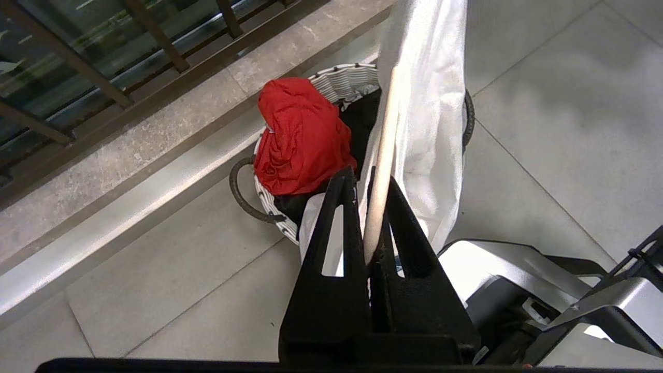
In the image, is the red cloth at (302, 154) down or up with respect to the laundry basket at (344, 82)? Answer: down
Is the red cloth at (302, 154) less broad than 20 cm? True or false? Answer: true
